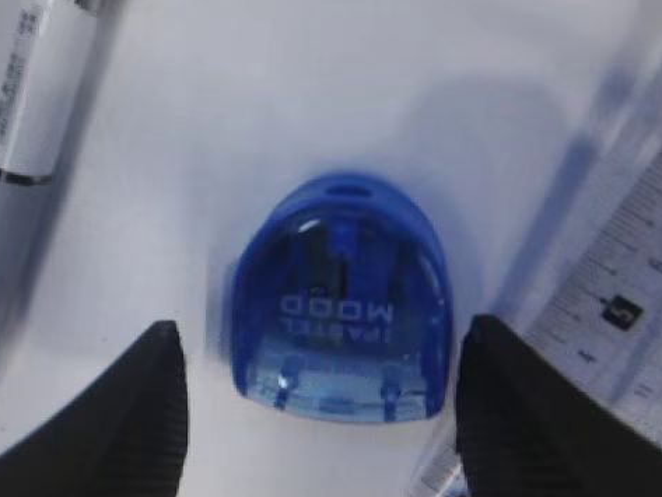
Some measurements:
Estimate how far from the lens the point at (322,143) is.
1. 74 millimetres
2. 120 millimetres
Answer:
2. 120 millimetres
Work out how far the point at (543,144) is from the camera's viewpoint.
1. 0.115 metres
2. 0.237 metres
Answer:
1. 0.115 metres
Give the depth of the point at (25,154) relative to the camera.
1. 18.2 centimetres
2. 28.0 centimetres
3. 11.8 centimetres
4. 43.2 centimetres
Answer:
3. 11.8 centimetres
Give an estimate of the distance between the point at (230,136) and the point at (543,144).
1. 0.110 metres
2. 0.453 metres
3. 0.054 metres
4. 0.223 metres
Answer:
3. 0.054 metres
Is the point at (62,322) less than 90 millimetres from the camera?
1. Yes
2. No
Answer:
2. No
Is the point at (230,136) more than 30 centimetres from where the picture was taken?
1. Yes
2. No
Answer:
2. No
